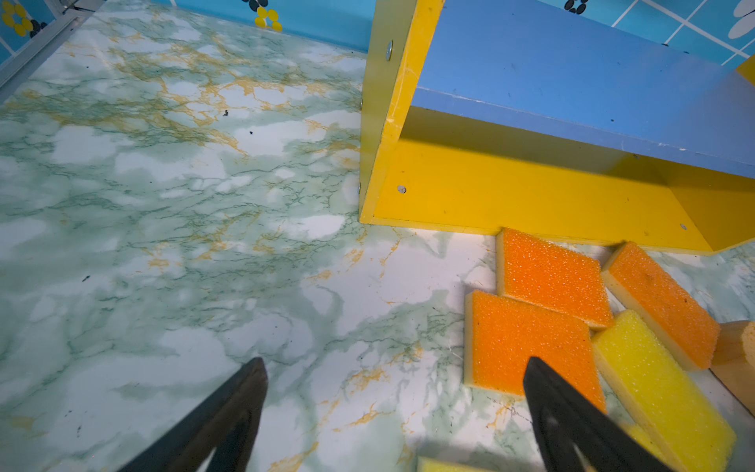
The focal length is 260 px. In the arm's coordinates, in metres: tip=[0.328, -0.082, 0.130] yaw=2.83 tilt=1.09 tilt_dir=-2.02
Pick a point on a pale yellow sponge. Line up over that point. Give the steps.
Pale yellow sponge: at (667, 404)
Going straight down, the gripper lands at: (345, 393)
Gap right in the picture ~ 0.279 m
Gap up in the picture ~ -0.005 m
Picture right, in the arm's axes = (cos(yaw), sin(yaw)) = (cos(2.83), sin(2.83)) = (-0.952, 0.307)
Picture up, in the arm's axes = (-sin(yaw), cos(yaw)) = (-0.307, -0.952)
Move = gap right * picture right + gap up * picture up = 0.279 * (-0.952, 0.307) + (-0.005) * (-0.307, -0.952) = (-0.264, 0.090) m
Goal = tip + move = (0.328, -0.082) + (-0.264, 0.090) = (0.064, 0.008) m
Distance to move = sqrt((-0.264)**2 + 0.090**2) = 0.279 m
Lined up to begin with (within 0.02 m)? 0.279 >= 0.02, so no
